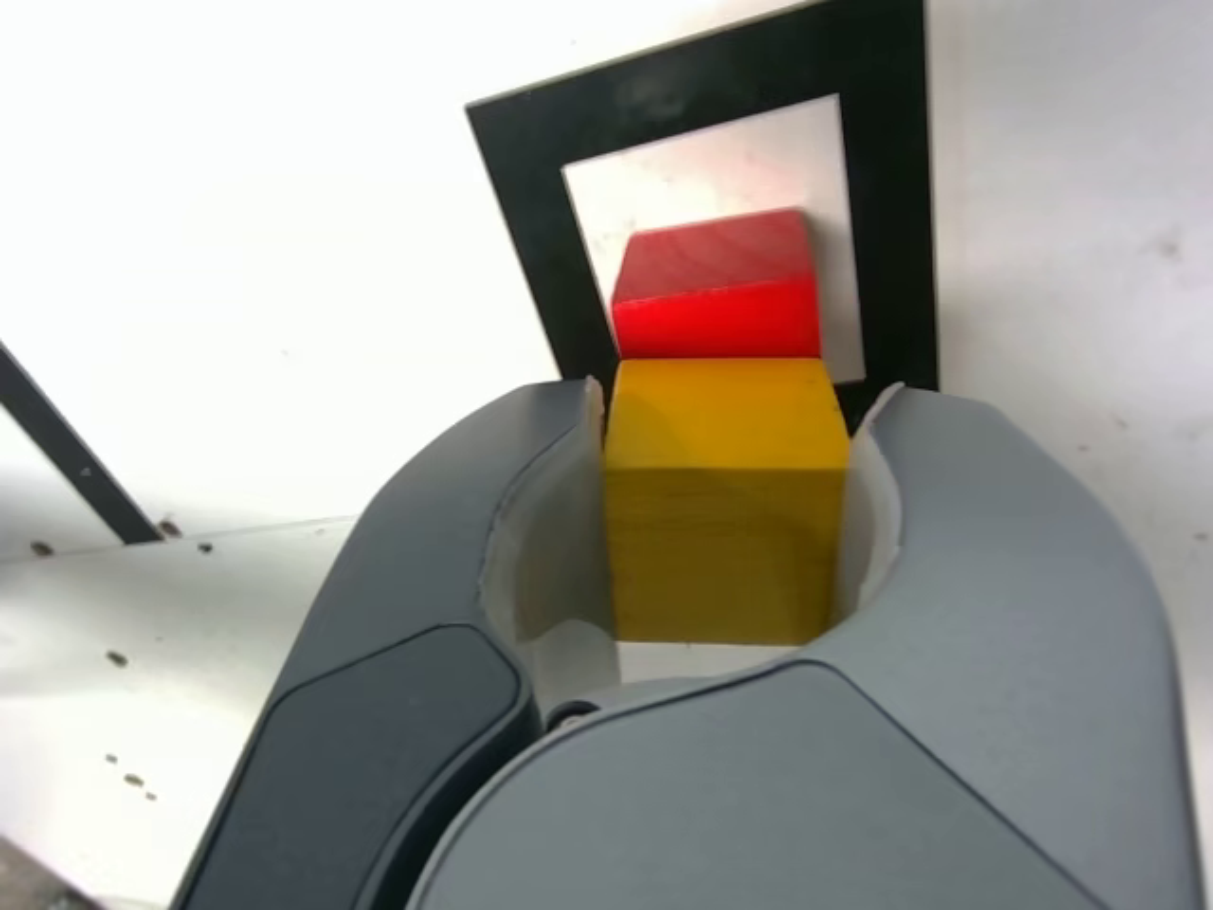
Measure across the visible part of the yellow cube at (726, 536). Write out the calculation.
Real size ≈ 5.2 cm
Edges: (726, 361), (726, 641)
Apparent size = 641 - 361 = 280 px
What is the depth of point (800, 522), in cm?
11.6
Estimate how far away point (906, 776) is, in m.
0.054
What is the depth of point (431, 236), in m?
0.185
